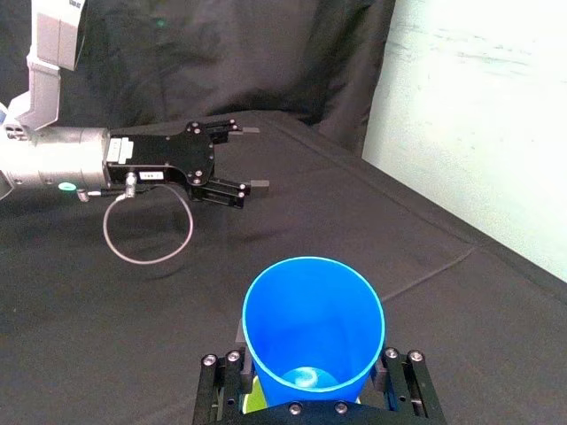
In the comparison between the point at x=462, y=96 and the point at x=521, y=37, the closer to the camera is the point at x=521, y=37.
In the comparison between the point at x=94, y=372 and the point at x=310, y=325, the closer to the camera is the point at x=310, y=325.
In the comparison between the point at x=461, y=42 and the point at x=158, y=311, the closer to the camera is the point at x=158, y=311.
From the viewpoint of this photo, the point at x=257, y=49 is 72.6 cm away.
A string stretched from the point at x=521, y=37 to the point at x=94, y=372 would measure 78.1 cm.
